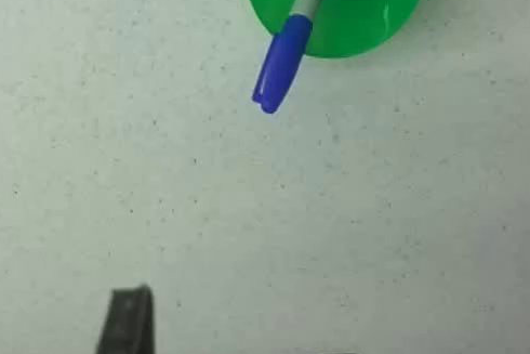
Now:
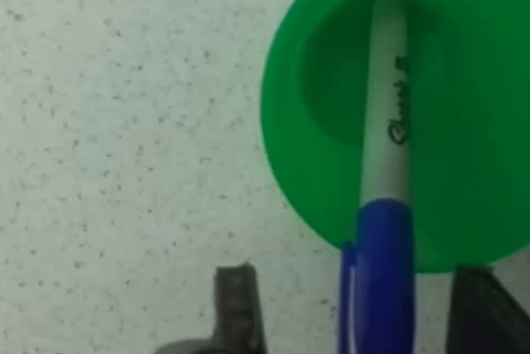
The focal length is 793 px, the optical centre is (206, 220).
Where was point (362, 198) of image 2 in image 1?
[290, 11]
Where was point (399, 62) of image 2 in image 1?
out of view
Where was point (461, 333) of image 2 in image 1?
on the gripper
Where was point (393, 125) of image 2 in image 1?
out of view
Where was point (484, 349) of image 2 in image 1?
on the gripper
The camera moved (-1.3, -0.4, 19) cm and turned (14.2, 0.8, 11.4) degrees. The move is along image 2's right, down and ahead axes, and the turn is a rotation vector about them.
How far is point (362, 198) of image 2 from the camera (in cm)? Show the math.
Same point in image 1: (290, 11)
Lens distortion: small
Without the rotation = (290, 11) rotated by (-14.2, -0.8, -11.4) degrees = (254, 200)
Disparity in x = 254 − 362 = -108 px
Pixels from centre = 254 − 206 = 48 px
Depth = (focal length × move right − pixels from centre × move ahead) / disparity = (793 × (-1.3) − 48 × 19) / (-108) = (-1030.9 − 912) / (-108) = -1942.9 / (-108) = 18.0 cm
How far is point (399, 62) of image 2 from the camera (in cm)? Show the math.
Same point in image 1: out of view, so can't triangulate
Estimated depth ≈ 20.7 cm
